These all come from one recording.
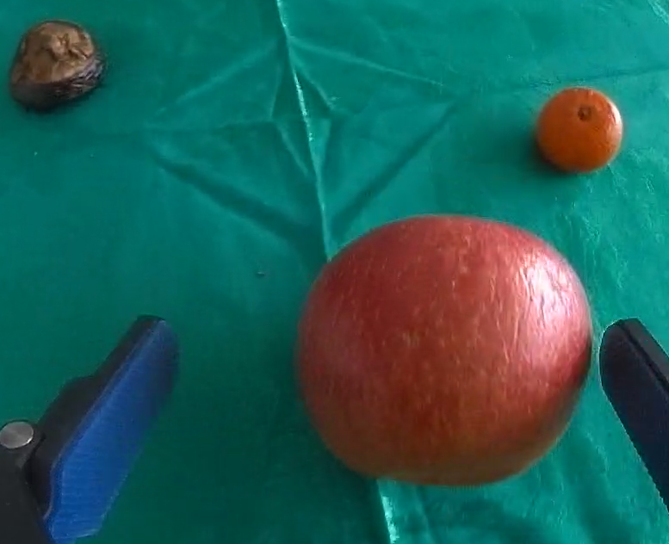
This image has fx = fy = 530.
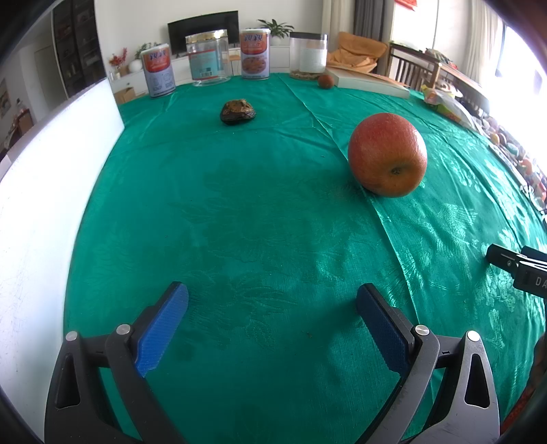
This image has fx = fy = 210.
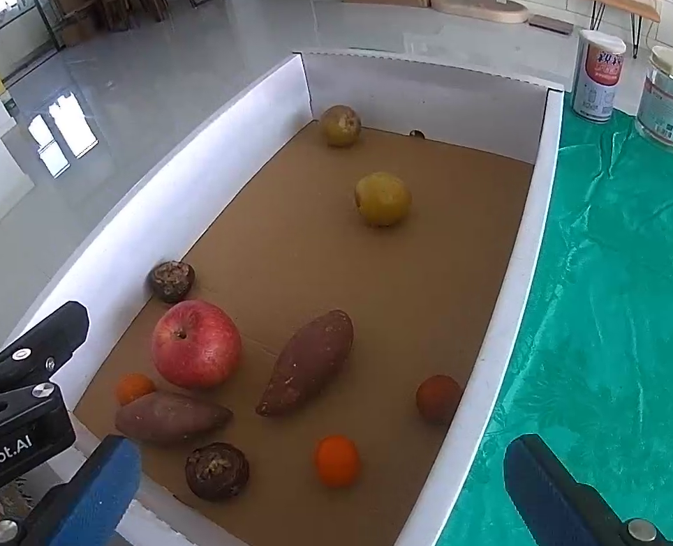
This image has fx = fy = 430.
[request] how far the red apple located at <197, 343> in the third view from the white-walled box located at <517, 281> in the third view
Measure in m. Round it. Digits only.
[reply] 0.21
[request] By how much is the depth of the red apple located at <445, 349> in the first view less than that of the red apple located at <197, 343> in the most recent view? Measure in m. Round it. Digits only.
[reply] 0.19
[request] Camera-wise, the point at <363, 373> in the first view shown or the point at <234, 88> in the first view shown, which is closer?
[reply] point at <363, 373> in the first view shown
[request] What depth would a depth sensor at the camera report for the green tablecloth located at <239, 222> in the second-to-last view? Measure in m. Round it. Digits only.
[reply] 0.15
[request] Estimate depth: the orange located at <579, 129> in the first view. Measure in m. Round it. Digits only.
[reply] 0.17
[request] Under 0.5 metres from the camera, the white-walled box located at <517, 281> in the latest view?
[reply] yes
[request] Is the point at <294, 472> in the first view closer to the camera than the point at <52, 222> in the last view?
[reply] yes
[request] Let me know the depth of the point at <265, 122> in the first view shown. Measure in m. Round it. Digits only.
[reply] 0.19
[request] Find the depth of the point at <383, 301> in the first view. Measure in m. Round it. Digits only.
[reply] 0.10
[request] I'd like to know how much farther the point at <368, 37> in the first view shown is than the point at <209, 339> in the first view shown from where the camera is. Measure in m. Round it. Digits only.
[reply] 0.06
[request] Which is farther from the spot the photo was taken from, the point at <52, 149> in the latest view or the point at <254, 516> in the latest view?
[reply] point at <52, 149> in the latest view
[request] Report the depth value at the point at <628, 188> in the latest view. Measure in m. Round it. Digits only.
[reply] 0.41
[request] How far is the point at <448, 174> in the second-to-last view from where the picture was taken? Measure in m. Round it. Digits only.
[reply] 0.19
